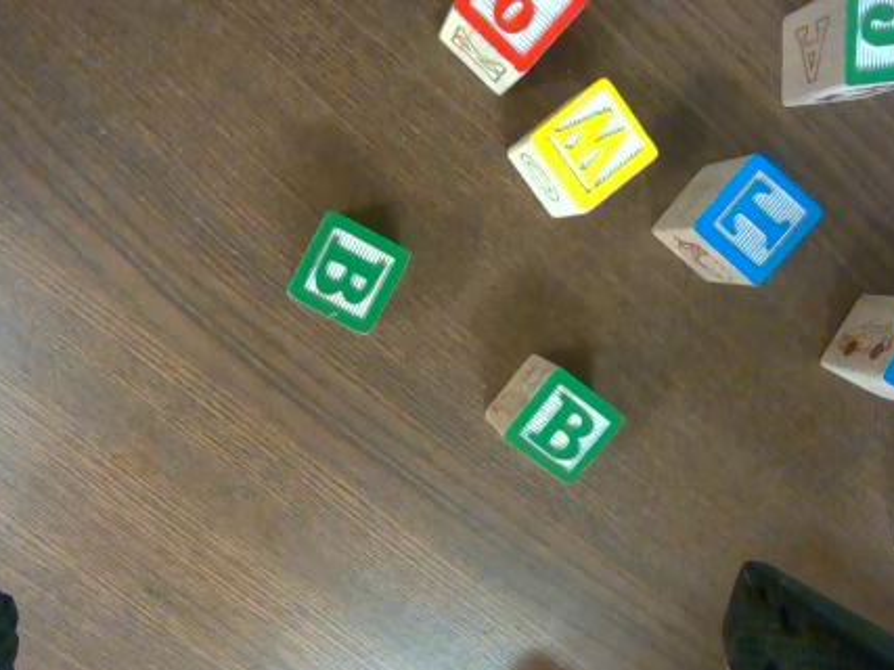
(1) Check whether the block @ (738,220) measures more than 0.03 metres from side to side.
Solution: yes
